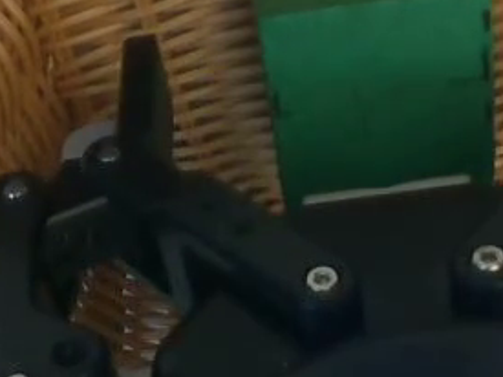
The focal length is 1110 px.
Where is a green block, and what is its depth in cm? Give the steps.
Position in the image: (375, 10)
Opposite edges: (267, 75), (490, 42)
Apparent size = √((490 − 267)² + (75 − 42)²) = 225 px
Real size ≈ 4.8 cm
Distance = focal length × real size / apparent size = 1110 × 4.8 / 225 = 23.7 cm
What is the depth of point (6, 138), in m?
0.285
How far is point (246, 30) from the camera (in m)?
0.294
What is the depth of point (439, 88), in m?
0.244
